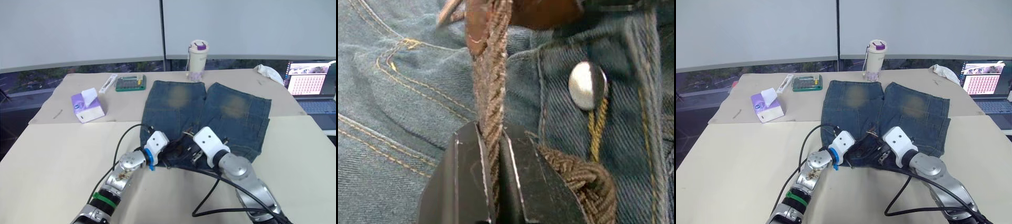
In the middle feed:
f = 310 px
The actual distance between the metal button at [587, 85] and the braided belt at [584, 180] is close to 3.6cm.
To fit around the metal button at [587, 85], the fingers should spread 1.6cm.
The depth of the metal button at [587, 85] is 11.4cm.
The braided belt at [584, 180] is at a depth of 9.8cm.
